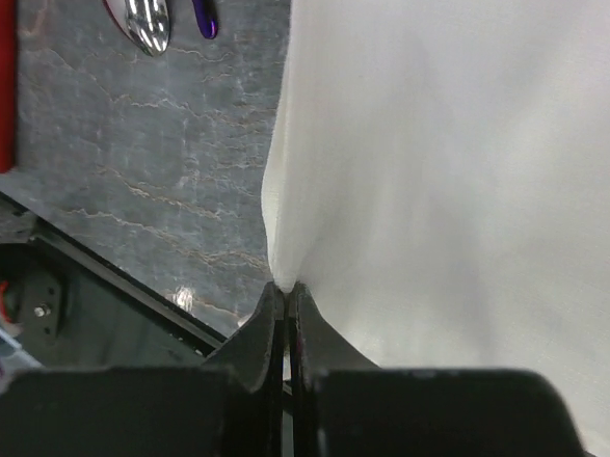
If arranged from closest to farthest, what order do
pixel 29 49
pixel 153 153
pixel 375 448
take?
pixel 375 448
pixel 153 153
pixel 29 49

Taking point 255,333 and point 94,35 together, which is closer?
point 255,333

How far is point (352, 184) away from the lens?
20.7cm

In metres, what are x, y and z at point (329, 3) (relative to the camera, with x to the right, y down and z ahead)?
(0.012, -0.107, 0.194)

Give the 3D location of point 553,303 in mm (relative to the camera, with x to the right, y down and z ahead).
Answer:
(109, 33, 179)

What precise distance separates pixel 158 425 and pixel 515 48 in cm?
18.8

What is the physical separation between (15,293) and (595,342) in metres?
0.416

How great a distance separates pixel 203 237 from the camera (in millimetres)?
257

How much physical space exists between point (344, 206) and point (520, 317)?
96mm

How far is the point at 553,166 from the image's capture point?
6.65 inches

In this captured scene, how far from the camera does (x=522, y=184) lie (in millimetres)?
175

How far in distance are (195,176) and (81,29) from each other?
0.427 ft

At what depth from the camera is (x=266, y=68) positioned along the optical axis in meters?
0.216

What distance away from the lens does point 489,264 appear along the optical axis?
0.614ft

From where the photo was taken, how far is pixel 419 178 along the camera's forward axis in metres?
0.194

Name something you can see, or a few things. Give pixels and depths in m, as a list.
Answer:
- purple handle (205, 10): 0.221 m
- cloth (452, 172): 0.187 m
- shiny spoon bowl (146, 10): 0.232 m

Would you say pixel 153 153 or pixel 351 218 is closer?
pixel 351 218

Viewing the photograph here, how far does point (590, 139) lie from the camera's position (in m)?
0.162
